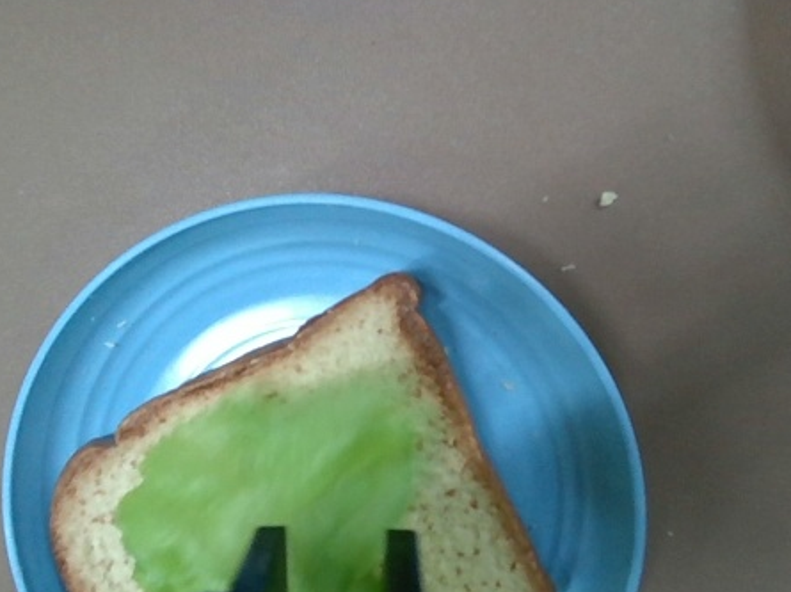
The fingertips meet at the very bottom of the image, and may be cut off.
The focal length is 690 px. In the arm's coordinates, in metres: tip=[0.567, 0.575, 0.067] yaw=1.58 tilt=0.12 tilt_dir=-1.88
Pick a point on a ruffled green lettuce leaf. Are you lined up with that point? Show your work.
Ruffled green lettuce leaf: pixel (281, 477)
Spot straight below the gripper: (357, 520)
Error right in the image ≈ -0.022 m
Error up in the image ≈ 0.011 m
Image right, in the arm's axes = (cos(yaw), sin(yaw)) = (cos(1.58), sin(1.58)) = (-0.009, 1.000)
Image up, in the arm's axes = (-sin(yaw), cos(yaw)) = (-1.000, -0.009)
Move = error right × image right + error up × image up = -0.022 × (-0.009, 1.000) + 0.011 × (-1.000, -0.009) = (-0.011, -0.022) m
New position = tip + move = (0.567, 0.575) + (-0.011, -0.022) = (0.556, 0.553) m
Length of the move = √((-0.011)² + (-0.022)²) = 0.025 m
Lined up (within 0.02 m)? 0.025 ≥ 0.02, so no
